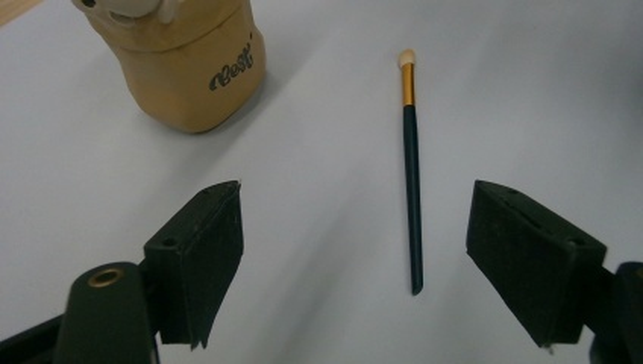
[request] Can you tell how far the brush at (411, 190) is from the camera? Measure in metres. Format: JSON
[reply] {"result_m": 0.174}
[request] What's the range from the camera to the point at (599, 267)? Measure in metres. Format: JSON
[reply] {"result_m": 0.065}
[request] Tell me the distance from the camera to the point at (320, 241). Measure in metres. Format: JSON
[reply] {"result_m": 0.167}
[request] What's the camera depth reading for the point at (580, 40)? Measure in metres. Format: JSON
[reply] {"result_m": 0.223}
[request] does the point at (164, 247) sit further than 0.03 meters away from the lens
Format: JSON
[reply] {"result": true}
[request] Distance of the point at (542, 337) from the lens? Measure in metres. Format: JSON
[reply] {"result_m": 0.073}
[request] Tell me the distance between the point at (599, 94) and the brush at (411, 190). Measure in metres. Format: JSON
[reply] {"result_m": 0.139}
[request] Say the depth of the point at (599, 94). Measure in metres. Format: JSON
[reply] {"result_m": 0.201}
